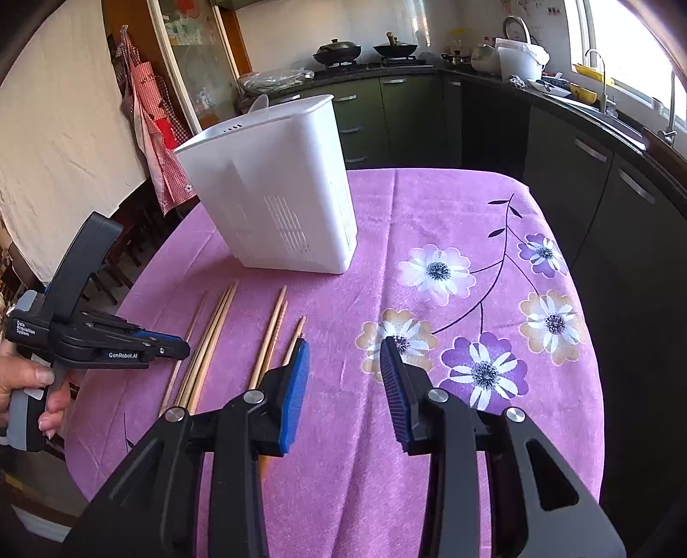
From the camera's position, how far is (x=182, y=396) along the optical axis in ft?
0.640

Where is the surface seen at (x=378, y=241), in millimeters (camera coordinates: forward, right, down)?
(278, 40, -44)

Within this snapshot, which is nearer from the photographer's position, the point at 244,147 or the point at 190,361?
the point at 244,147

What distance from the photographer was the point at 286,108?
0.186 metres

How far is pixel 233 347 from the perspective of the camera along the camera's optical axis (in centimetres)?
22.5

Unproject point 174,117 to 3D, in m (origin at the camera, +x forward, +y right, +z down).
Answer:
(0.840, -0.755, -0.747)

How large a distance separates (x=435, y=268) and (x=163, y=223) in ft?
7.707

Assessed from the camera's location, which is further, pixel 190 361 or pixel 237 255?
pixel 237 255

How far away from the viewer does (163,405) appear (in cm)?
19.2

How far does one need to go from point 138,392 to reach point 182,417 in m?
0.237

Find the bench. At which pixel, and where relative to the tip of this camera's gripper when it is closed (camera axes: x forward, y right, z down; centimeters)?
[430, 206], offset (17.3, 10.8, -13.0)

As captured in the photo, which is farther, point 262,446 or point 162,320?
point 162,320

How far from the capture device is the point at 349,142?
1.554m

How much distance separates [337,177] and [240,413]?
17.9 centimetres

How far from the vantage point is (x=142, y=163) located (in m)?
0.901

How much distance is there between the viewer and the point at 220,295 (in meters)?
0.274

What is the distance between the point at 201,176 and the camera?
0.634 ft

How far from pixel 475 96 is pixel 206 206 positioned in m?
1.318
